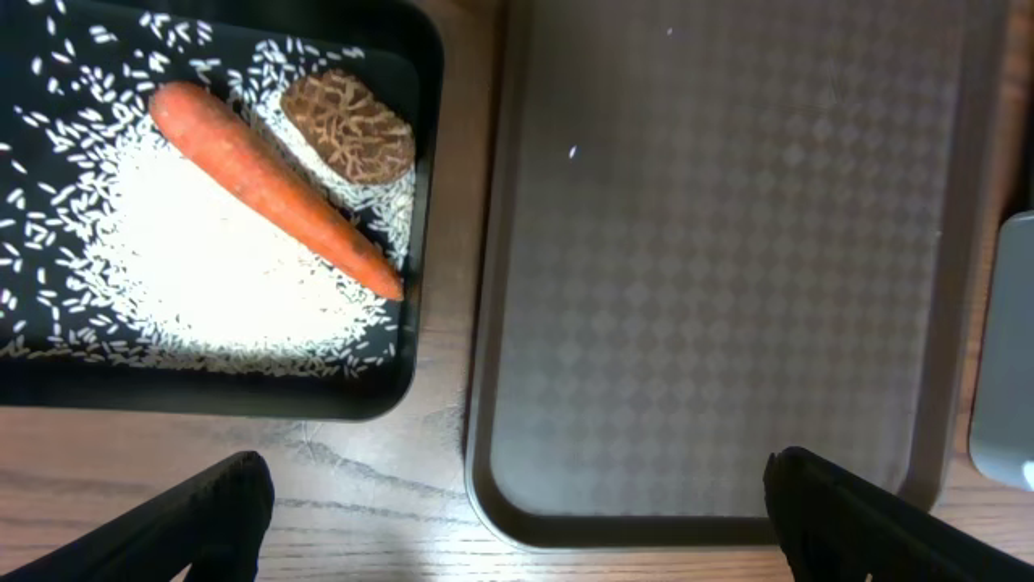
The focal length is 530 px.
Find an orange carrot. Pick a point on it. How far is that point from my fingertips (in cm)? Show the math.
Where the fingertips would meet: at (515, 477), depth ≈ 9.5 cm
Orange carrot: at (202, 128), depth ≈ 22.2 cm
Ahead = object depth − fingertip depth = 22.2 − 9.5 = 12.7 cm
Right of the fingertips ≈ -13.5 cm
Down from the fingertips ≈ -10.3 cm
Total distance = √(ahead² + right² + down²) = √(12.7² + (-13.5)² + (-10.3)²) = 21.2 cm
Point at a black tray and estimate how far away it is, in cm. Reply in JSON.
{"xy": [382, 26], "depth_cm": 24.8}
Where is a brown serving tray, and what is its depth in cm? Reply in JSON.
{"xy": [740, 185], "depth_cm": 30.1}
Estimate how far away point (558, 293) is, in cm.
28.5
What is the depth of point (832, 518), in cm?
7.7
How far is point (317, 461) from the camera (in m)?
0.268
